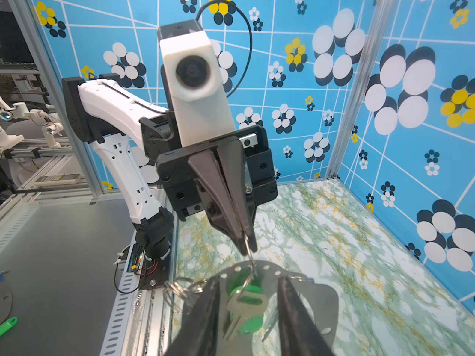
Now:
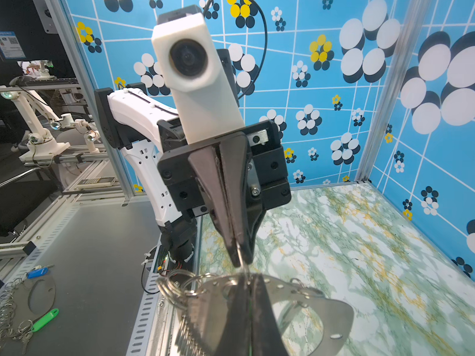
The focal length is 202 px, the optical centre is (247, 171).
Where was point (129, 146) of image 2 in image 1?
[101, 140]
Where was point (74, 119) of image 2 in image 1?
[30, 108]
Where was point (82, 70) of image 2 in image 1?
[43, 55]
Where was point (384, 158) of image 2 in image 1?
[350, 156]
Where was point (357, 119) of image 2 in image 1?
[328, 120]
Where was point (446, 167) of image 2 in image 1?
[401, 165]
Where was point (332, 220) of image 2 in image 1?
[305, 214]
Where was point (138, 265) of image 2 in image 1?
[110, 265]
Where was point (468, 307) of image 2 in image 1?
[417, 285]
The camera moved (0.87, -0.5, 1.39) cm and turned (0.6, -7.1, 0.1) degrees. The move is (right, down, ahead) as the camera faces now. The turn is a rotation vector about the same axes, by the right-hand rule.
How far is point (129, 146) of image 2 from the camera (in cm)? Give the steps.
Match in image 1: (101, 140)
Lens distortion: small
With the camera's turn undone = (101, 140) rotated by (-0.6, 7.1, -0.1) degrees = (136, 145)
Shift in x = 136 - 129 = 7 px, too small to triangulate
Depth by eye ~ 43.3 cm
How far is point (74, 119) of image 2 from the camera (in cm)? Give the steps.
Match in image 1: (30, 108)
Lens distortion: small
With the camera's turn undone = (30, 108) rotated by (-0.6, 7.1, -0.1) degrees = (78, 117)
Shift in x = 78 - 74 = 4 px, too small to triangulate
Depth by eye ~ 106.6 cm
